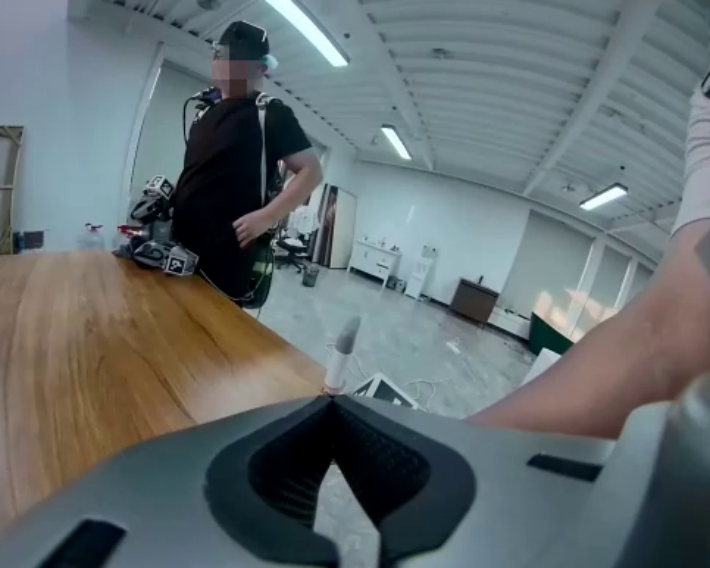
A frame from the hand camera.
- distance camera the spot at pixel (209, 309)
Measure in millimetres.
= 502
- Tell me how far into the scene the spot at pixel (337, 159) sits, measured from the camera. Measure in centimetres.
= 458.8
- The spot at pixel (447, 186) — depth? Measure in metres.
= 4.389
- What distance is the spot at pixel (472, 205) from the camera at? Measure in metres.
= 4.231
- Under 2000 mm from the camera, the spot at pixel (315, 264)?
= No
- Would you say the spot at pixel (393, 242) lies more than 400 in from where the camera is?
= No
